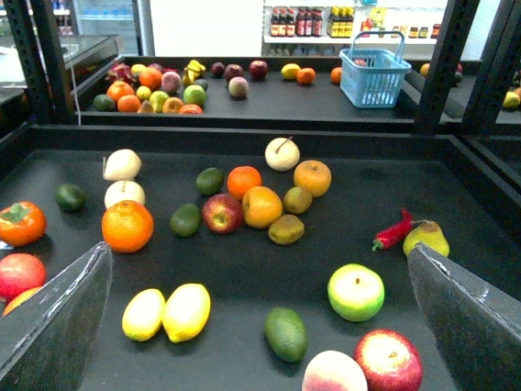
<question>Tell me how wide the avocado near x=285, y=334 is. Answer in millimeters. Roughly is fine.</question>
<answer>Approximately 56 mm</answer>
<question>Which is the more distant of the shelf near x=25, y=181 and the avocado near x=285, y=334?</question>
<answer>The shelf</answer>
